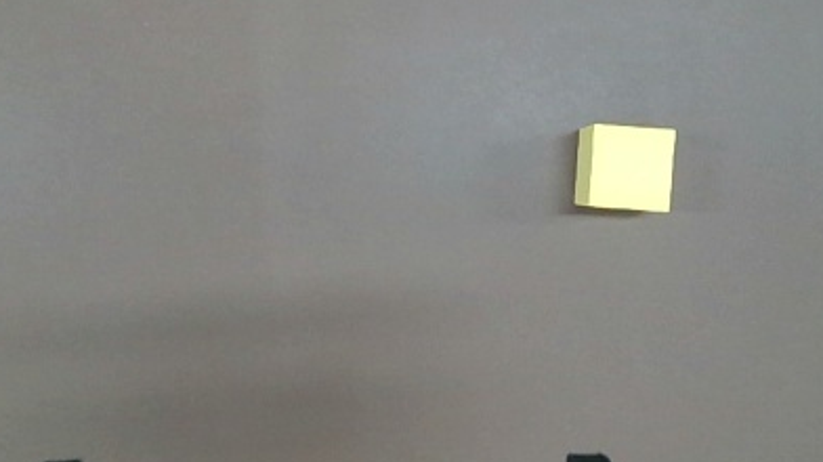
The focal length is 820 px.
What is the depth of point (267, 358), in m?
0.680
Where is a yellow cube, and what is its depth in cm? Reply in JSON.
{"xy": [624, 162], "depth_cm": 60.6}
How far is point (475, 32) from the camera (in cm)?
67.0
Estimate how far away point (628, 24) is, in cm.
66.2
